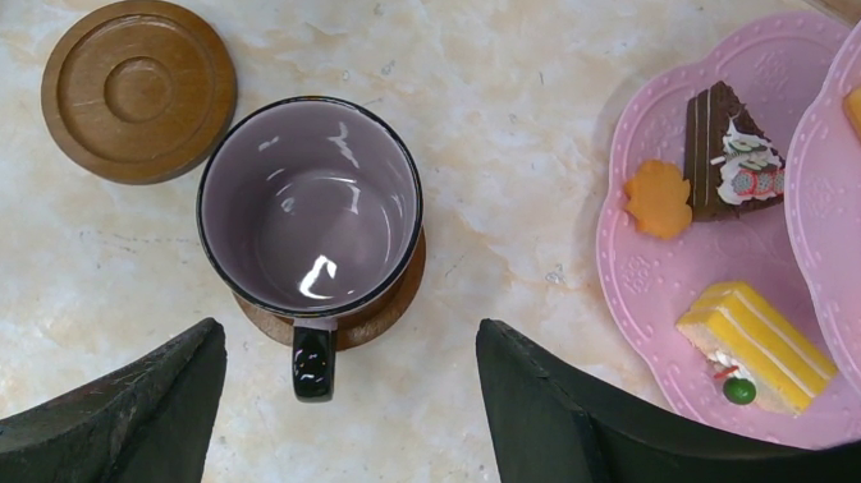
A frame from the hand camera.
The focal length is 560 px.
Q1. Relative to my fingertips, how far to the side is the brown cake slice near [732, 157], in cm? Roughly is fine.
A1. right by 19 centimetres

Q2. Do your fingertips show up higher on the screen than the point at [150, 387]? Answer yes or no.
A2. yes

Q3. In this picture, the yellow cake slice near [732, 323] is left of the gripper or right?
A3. right

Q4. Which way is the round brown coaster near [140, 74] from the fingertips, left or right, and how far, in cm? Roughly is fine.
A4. left by 13 centimetres

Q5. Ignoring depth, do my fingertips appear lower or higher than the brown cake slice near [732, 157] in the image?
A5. lower

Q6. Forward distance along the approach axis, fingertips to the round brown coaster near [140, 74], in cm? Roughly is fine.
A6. 20 centimetres

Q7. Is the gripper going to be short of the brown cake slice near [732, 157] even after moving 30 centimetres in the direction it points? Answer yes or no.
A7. no

